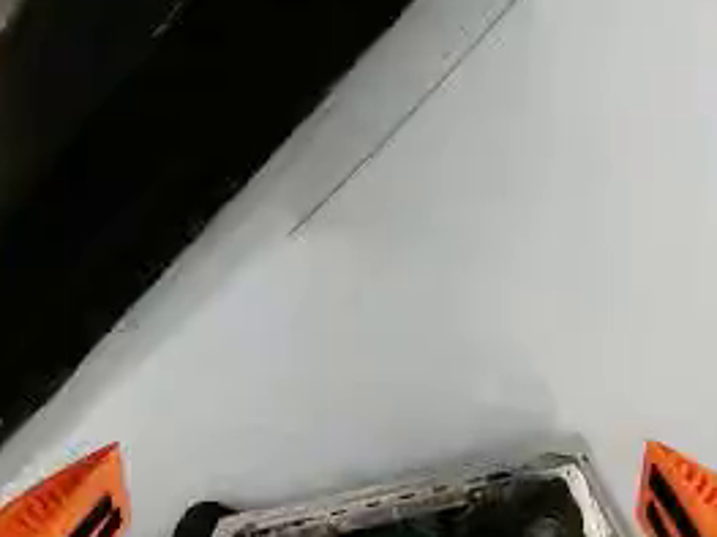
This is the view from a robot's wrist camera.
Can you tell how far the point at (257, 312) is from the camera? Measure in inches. 37.5 in
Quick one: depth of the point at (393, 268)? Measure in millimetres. 922 mm
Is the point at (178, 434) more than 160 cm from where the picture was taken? No
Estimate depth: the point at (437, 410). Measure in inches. 37.8 in
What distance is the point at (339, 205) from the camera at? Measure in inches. 35.8 in
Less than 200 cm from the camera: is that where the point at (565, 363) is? Yes
